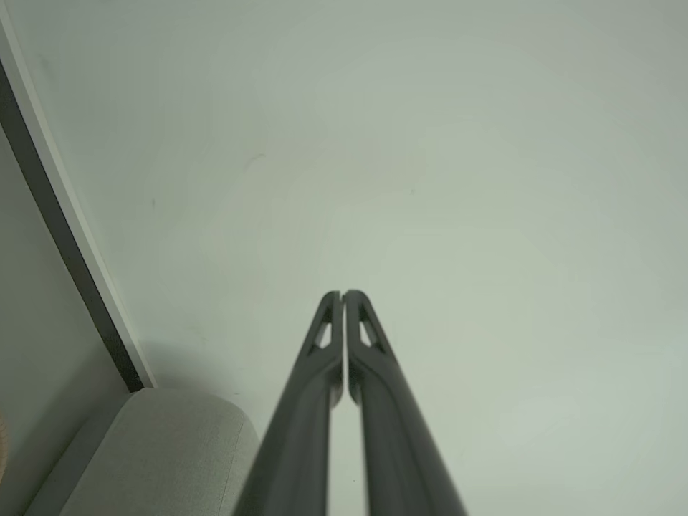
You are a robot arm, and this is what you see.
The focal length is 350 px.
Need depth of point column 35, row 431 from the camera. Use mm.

535mm.

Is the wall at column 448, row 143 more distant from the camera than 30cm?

Yes.

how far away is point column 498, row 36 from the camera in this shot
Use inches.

17.6in.

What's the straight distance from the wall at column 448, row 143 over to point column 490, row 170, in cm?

8.0cm.

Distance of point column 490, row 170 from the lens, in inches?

21.1in.

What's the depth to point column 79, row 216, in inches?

22.2in.

